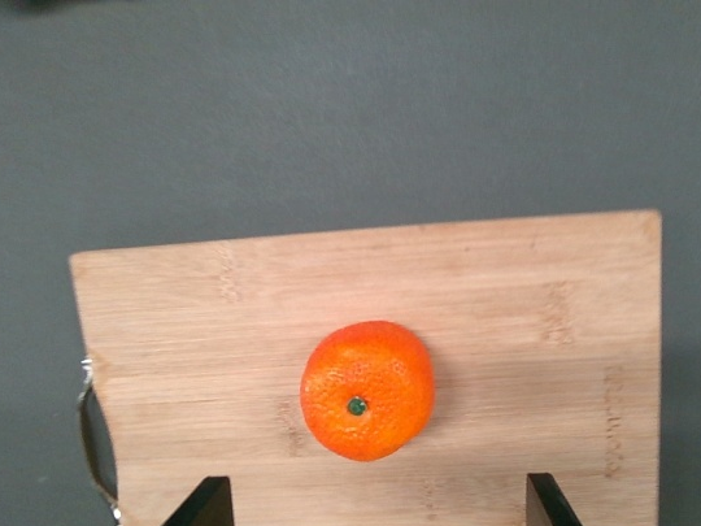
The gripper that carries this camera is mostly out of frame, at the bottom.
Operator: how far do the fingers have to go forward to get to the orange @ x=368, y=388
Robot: 0.075 m
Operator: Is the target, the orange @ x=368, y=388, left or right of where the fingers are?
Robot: left
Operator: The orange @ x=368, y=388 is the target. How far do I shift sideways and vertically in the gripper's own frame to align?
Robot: 0.011 m to the left, then 0.022 m up
